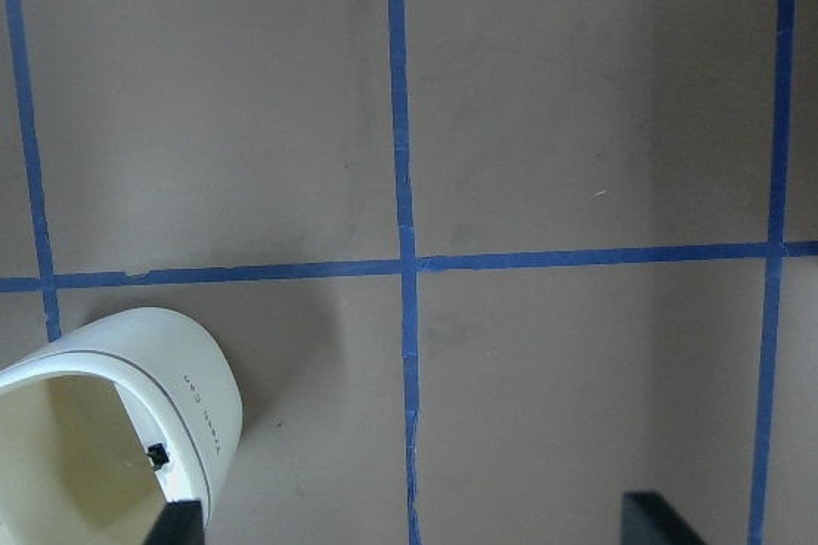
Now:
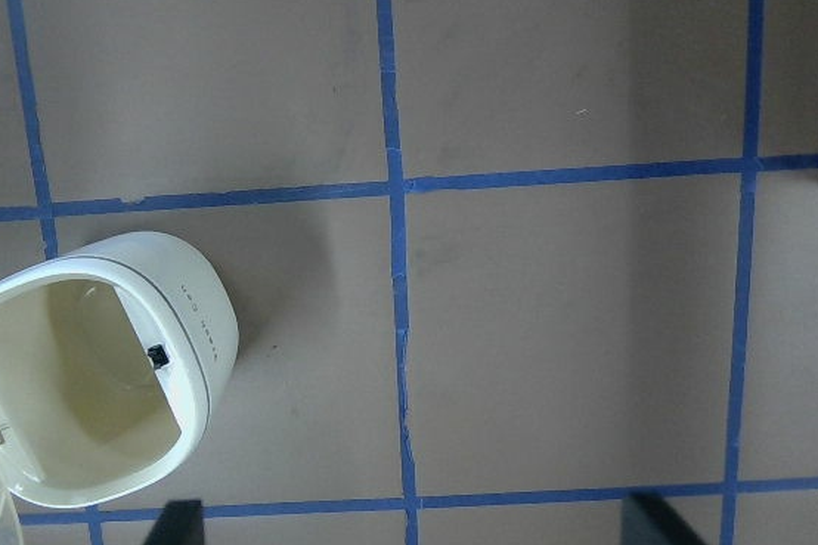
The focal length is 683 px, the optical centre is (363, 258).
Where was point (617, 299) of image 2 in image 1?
[636, 383]
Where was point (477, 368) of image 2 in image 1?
[489, 452]
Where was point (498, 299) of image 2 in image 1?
[512, 381]
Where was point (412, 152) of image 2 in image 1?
[425, 231]
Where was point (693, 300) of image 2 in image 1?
[715, 387]
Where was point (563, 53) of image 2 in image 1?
[582, 134]
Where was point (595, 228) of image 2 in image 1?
[614, 311]
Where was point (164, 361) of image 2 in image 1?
[164, 460]
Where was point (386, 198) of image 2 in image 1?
[397, 276]
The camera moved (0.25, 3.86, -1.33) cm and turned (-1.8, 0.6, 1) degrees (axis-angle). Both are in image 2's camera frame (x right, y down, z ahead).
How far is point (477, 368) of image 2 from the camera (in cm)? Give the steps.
Match in image 1: (489, 452)
Lens distortion: small
Corrected for the turn = (489, 452) rotated by (1.8, -0.6, -1) degrees = (484, 427)
Parallax in y = 427 - 368 = 59 px
Pixels from centre = 427 - 258 = 169 px
Depth = (focal length · move down - pixels from centre · move ahead) / parallax = (683 · 3.86 - 169 · (-1.33)) / 59 = (2636.38 - (-224.77)) / 59 = 2861.15 / 59 = 48.5 cm
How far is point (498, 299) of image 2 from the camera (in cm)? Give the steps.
Match in image 1: (512, 381)
Lens distortion: small
Corrected for the turn = (512, 381) rotated by (1.8, -0.6, -1) degrees = (506, 356)
Parallax in y = 356 - 299 = 57 px
Pixels from centre = 356 - 258 = 98 px
Depth = (focal length · move down - pixels from centre · move ahead) / parallax = (683 · 3.86 - 98 · (-1.33)) / 57 = (2636.38 - (-130.34)) / 57 = 2766.72 / 57 = 48.5 cm
